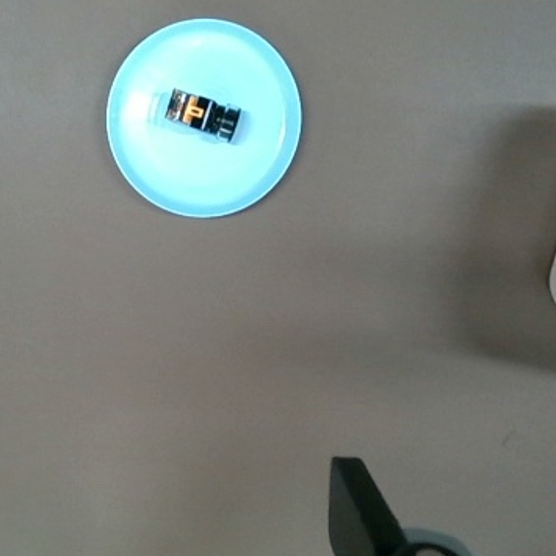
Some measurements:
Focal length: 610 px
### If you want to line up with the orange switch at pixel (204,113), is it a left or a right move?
right

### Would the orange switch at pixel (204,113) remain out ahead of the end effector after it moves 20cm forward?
yes

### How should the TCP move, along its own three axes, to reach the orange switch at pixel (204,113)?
right: 2.3cm, up: 16.2cm and forward: 41.2cm

